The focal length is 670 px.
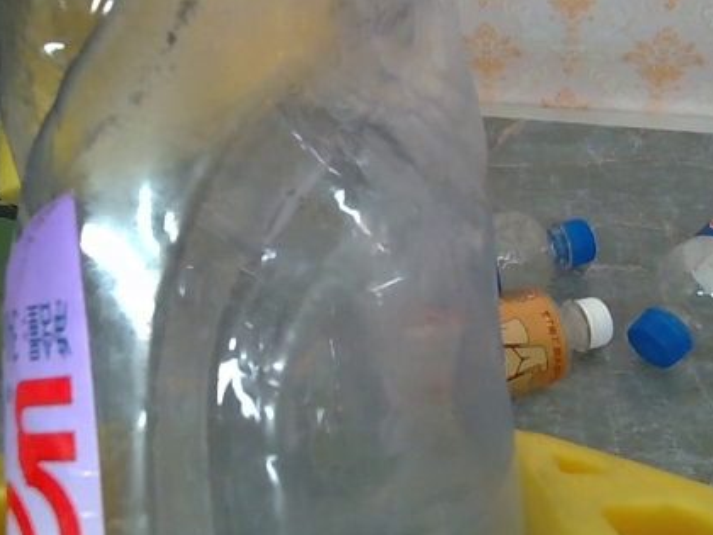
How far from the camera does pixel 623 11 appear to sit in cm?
51.3

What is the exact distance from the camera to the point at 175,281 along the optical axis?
5.5 centimetres

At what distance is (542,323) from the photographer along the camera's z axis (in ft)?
1.253

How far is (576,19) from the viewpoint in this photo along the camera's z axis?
1.744ft

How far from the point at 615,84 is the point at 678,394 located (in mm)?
286

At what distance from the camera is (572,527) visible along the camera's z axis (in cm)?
6.8

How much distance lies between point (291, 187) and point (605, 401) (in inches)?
14.98

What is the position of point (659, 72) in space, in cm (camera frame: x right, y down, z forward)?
(24.8, -16.0, 54.2)

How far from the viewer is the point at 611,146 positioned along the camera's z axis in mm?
532

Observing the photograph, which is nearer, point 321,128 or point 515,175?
point 321,128

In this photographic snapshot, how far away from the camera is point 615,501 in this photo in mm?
73

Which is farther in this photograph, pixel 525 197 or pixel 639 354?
pixel 525 197

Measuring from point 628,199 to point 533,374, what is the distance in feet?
0.611

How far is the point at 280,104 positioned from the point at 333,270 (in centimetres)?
1.8

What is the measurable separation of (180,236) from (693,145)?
546mm

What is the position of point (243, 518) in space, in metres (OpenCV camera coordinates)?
(-0.009, 0.020, 0.054)

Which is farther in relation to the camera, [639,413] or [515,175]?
[515,175]

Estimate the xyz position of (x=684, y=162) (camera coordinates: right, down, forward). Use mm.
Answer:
(248, -80, 508)

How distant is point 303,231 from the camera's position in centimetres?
6.2

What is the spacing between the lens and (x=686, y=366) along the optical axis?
40.6 cm

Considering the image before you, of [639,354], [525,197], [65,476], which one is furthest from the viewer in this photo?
[525,197]

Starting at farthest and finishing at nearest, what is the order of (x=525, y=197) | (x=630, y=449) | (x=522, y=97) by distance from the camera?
(x=522, y=97) > (x=525, y=197) > (x=630, y=449)

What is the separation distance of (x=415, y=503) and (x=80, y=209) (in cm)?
3.8
